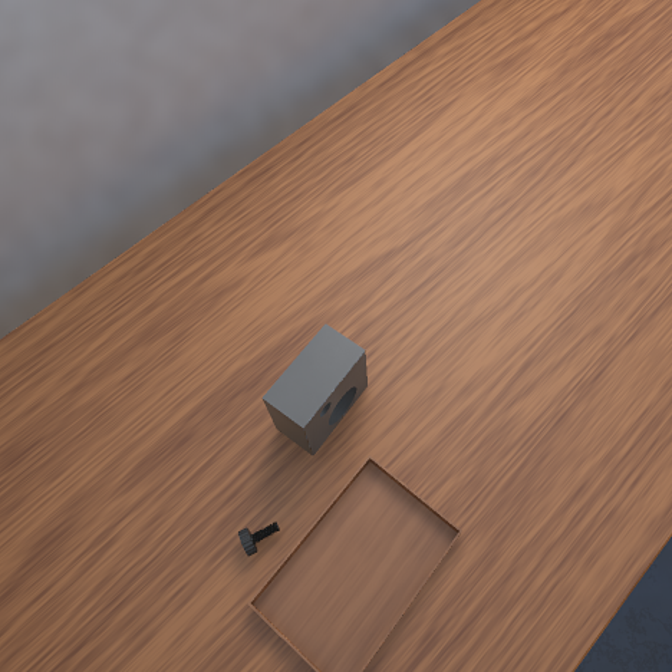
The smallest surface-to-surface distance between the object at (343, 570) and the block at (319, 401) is 4.6 cm.
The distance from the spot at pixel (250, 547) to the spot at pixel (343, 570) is 8.7 cm.
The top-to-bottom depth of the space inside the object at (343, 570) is 1.4 cm.
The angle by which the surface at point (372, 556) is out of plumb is 90 deg.
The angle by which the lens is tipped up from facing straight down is 26 deg.
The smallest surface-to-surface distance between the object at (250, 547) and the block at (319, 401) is 7.1 cm.
